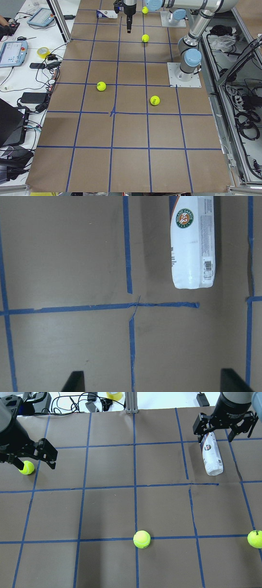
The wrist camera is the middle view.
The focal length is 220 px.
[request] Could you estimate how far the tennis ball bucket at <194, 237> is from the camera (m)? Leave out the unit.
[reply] 0.357
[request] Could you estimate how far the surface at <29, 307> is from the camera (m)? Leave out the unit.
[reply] 0.439
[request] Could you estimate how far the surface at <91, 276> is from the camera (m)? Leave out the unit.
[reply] 0.434
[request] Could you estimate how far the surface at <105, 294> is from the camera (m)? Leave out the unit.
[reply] 0.438
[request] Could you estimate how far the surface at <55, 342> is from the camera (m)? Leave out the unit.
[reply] 0.447
